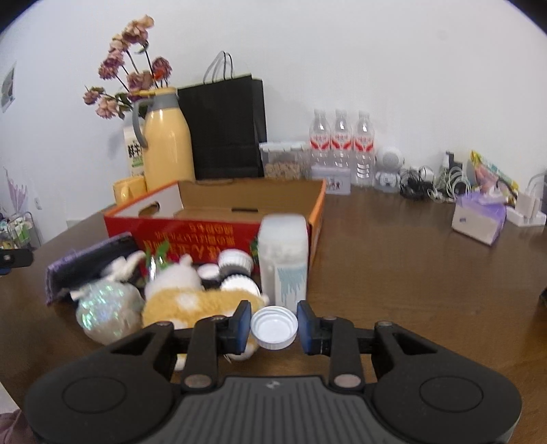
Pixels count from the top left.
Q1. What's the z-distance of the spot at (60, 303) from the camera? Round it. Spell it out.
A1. Twenty-five centimetres

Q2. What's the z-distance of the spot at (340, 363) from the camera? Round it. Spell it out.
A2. Seven centimetres

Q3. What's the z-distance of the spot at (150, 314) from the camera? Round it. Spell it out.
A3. Seventeen centimetres

